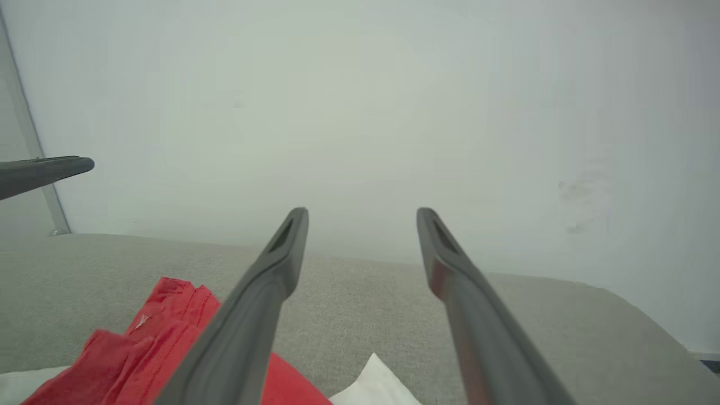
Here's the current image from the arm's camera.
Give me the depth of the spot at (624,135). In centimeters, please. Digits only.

51.2

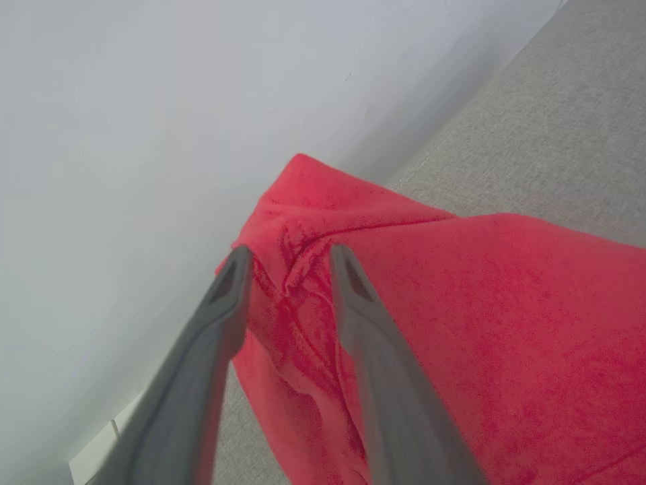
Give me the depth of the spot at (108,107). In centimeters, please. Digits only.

21.2

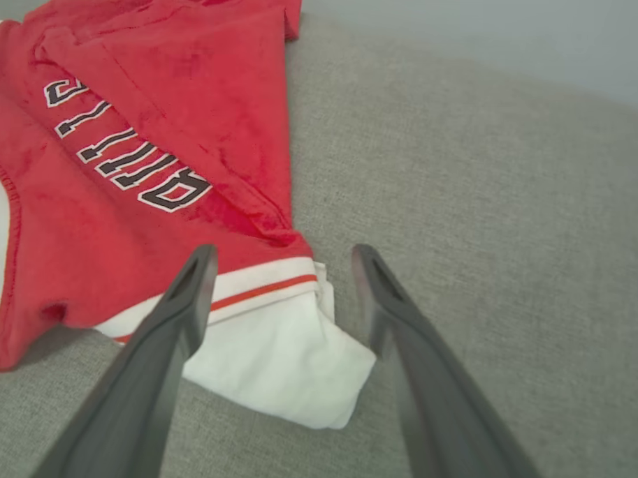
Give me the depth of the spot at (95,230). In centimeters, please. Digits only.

15.7

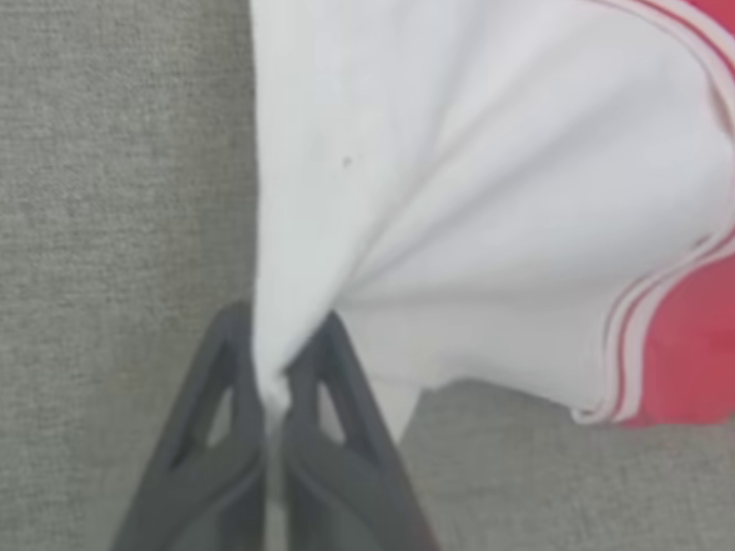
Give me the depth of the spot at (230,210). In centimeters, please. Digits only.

19.3

